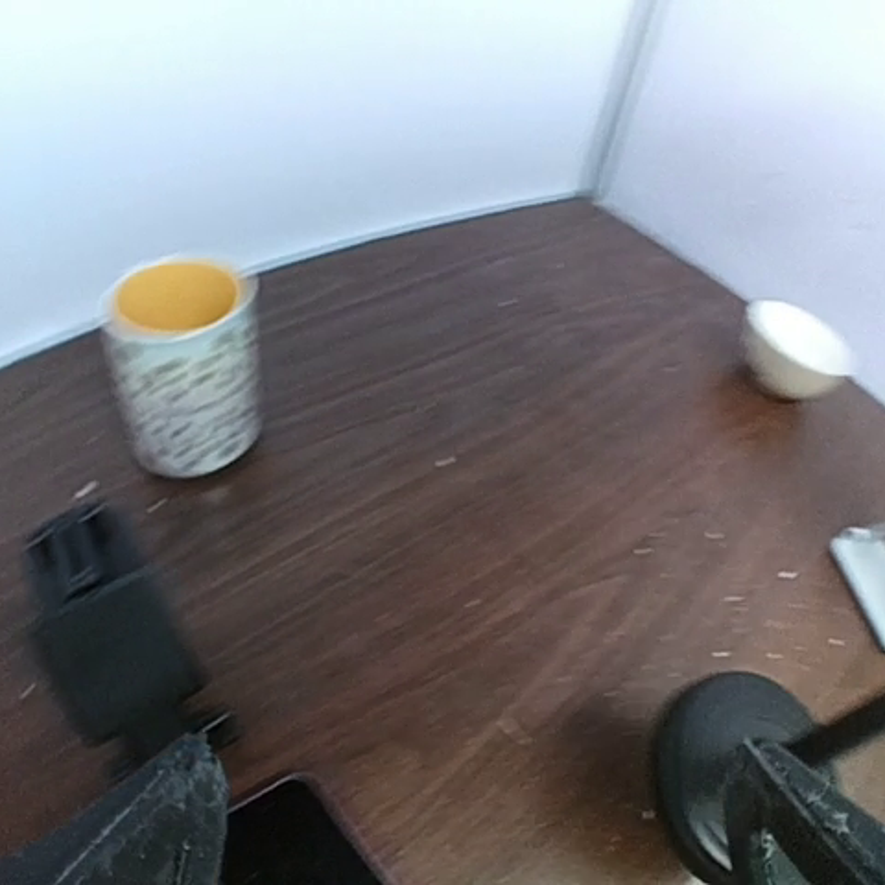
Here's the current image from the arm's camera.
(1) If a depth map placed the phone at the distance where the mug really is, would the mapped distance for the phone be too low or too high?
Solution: too high
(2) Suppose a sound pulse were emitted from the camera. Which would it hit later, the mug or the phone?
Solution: the mug
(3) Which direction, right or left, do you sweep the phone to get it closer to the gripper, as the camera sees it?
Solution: right
